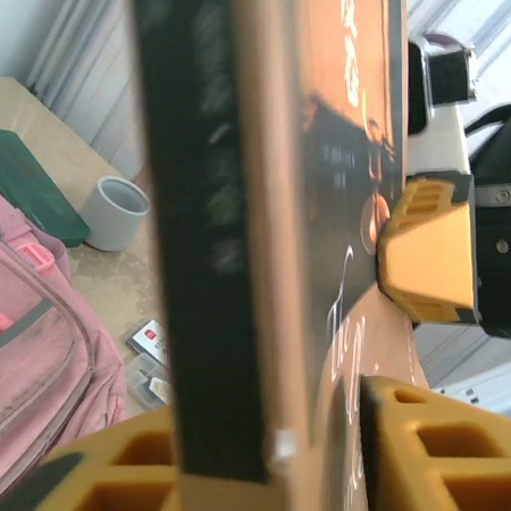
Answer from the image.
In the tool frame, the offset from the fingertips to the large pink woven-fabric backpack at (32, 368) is 21.4 centimetres left, 17.2 centimetres down and 19.3 centimetres forward.
